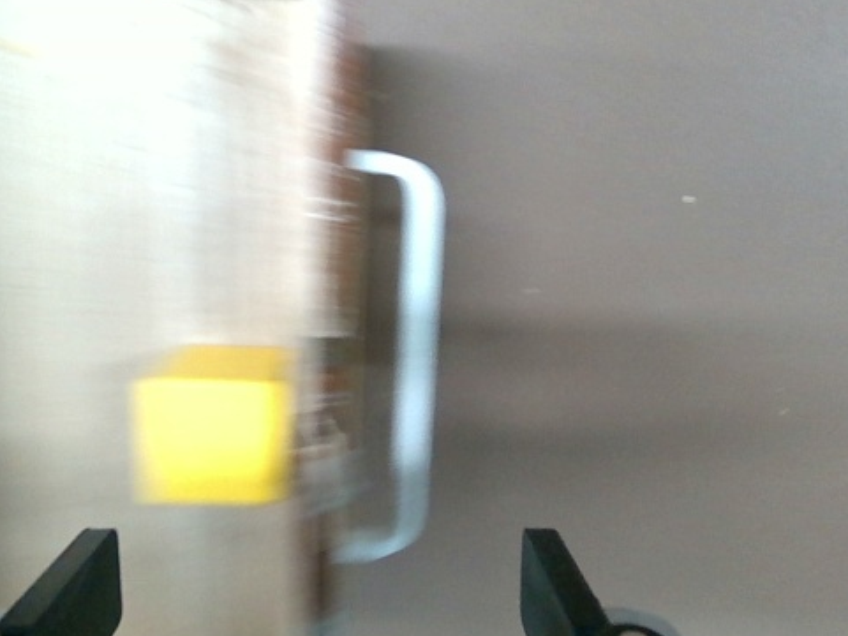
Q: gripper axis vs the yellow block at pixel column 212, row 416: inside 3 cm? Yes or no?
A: no
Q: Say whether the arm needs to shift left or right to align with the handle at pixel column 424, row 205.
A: right
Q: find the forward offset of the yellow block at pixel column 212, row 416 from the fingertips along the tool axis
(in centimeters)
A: 9 cm
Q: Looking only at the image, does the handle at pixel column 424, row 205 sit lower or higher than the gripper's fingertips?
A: higher
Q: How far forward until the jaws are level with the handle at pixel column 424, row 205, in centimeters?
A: 24 cm
